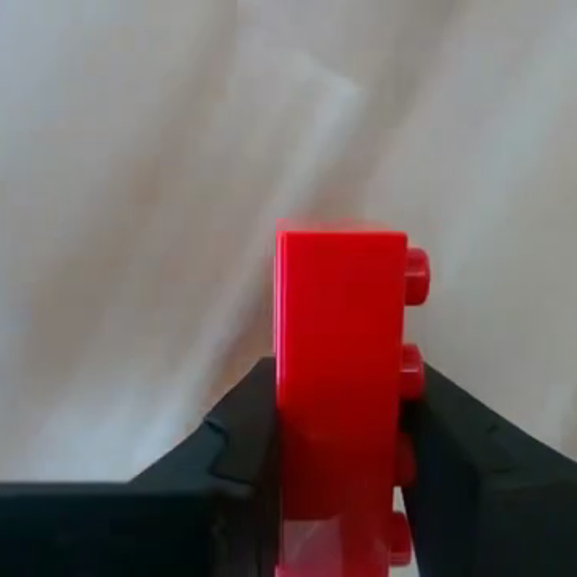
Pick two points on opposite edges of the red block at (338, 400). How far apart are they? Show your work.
True span ≈ 1.9 cm
Endpoints: (276, 399), (397, 402)
Span in the image = √((397 - 276)² + (402 - 399)²) = 121 px
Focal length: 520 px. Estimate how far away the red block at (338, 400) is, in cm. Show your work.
Depth = focal length × true span / span in the image = 520 × 1.9 / 121 = 8.2 cm
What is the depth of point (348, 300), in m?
0.079
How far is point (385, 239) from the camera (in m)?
0.077
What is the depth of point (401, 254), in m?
0.078
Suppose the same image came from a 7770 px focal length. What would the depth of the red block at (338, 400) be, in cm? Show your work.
Depth = focal length × true span / span in the image = 7770 × 1.9 / 121 = 122.0 cm
